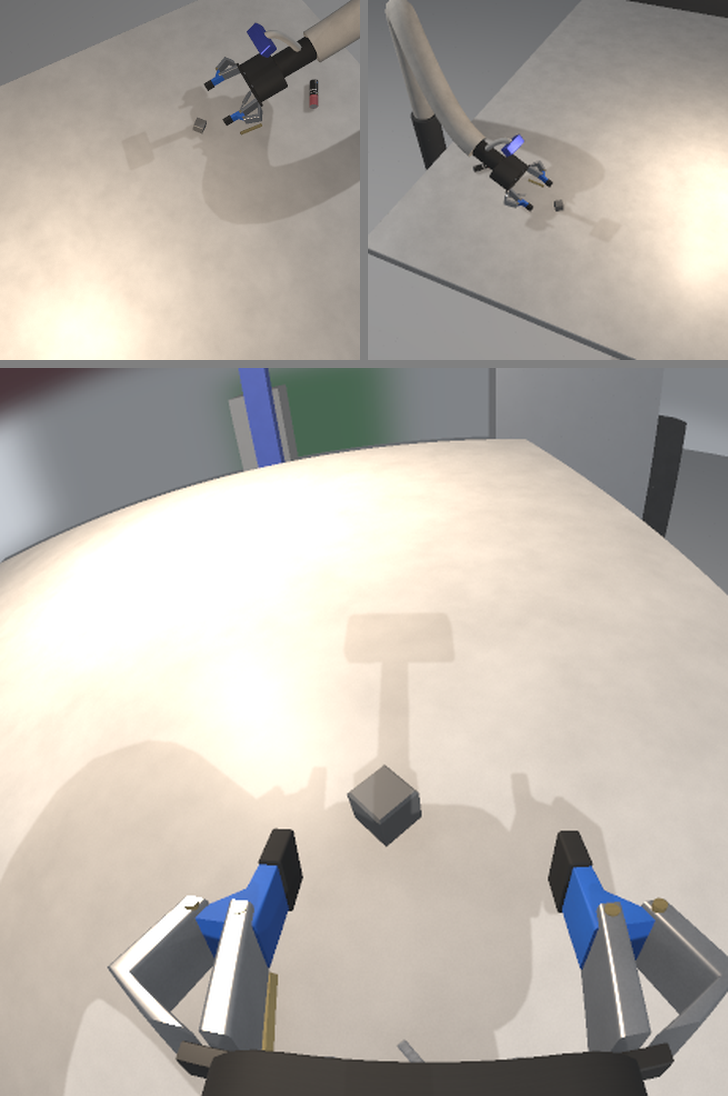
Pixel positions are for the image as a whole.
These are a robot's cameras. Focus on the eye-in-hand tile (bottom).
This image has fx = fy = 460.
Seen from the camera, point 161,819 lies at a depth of 22.7 cm.
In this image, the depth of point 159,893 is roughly 19.7 cm.
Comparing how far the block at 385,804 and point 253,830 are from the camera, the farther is point 253,830.
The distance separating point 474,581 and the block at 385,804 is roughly 22.1 cm.
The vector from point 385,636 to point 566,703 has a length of 12.7 cm.
